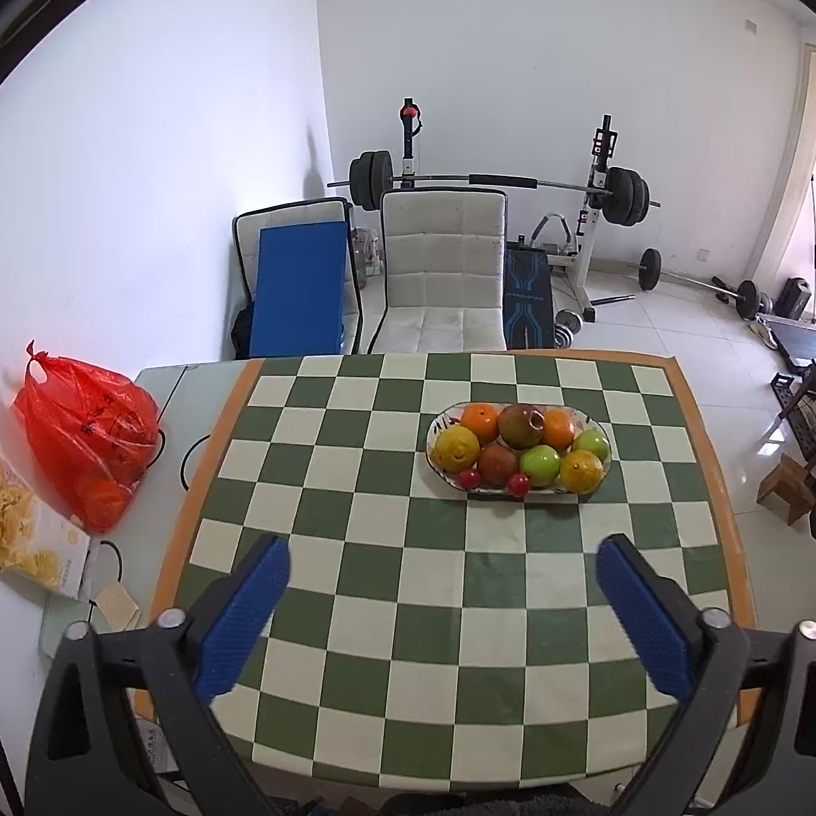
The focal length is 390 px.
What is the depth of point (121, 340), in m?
0.635
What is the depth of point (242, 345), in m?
1.161
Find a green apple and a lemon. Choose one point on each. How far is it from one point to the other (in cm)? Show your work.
Green apple: pixel (541, 464), depth ≈ 49.5 cm
Lemon: pixel (457, 447), depth ≈ 50.4 cm
Gap in the image plane ≈ 11.2 cm
Depth gap = 50.4 − 49.5 = 0.9 cm
Straight-line distance = √(gap in the image plane² + depth gap²) = √(11.2² + 0.9²) = 11.2 cm
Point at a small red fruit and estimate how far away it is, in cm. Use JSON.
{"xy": [517, 484], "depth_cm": 48.2}
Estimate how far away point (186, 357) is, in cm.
90.6
